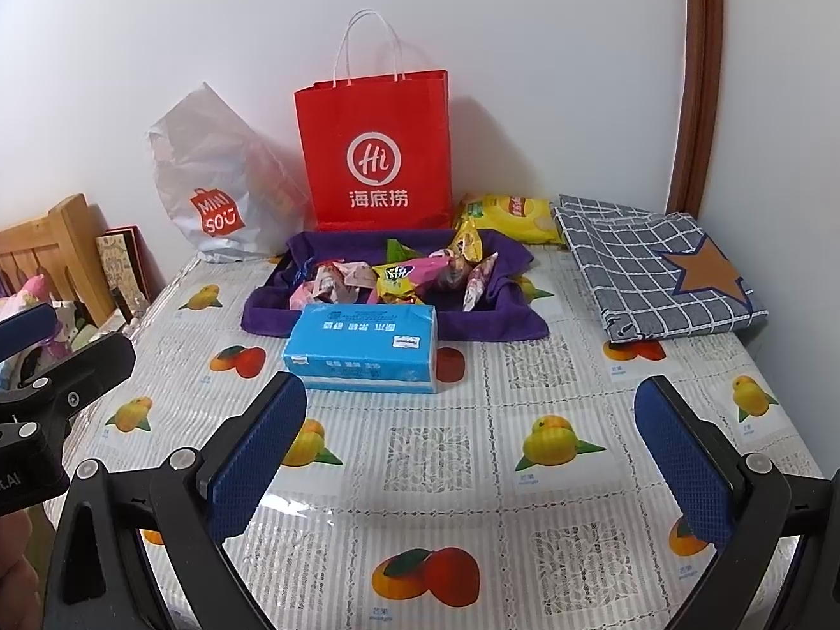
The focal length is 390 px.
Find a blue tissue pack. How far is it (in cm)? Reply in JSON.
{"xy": [337, 347], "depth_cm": 37.1}
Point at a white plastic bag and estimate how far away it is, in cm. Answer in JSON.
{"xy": [227, 191], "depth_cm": 52.5}
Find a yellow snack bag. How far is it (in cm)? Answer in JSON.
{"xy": [521, 217], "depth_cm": 64.8}
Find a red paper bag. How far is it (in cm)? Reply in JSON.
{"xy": [372, 136], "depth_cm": 54.2}
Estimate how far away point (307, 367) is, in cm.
36.9
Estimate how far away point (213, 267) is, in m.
0.596
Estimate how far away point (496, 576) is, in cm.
23.3
